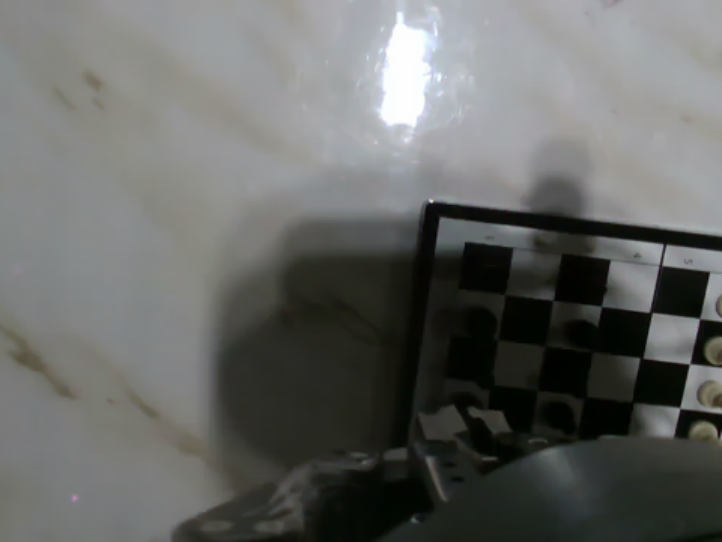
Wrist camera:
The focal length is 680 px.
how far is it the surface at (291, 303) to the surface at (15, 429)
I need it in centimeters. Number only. 16.4
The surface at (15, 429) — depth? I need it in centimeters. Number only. 36.3
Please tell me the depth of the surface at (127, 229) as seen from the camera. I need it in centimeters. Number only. 34.8
